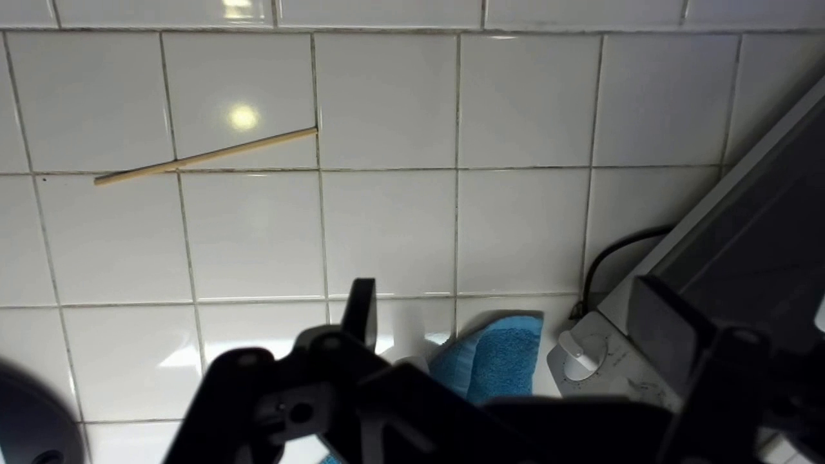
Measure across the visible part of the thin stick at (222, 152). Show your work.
Physical span ≈ 18.2 cm
Endpoints: (94, 182), (317, 131)
Span in pixels = √((317 - 94)² + (182 - 131)²) = 229 px
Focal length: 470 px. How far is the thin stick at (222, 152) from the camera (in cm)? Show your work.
Depth = focal length × physical span / span in pixels = 470 × 18.2 / 229 = 37.4 cm
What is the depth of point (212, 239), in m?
0.391
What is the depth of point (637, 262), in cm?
41.7
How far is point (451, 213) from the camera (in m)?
0.397
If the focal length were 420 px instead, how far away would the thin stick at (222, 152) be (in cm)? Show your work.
Depth = focal length × physical span / span in pixels = 420 × 18.2 / 229 = 33.4 cm
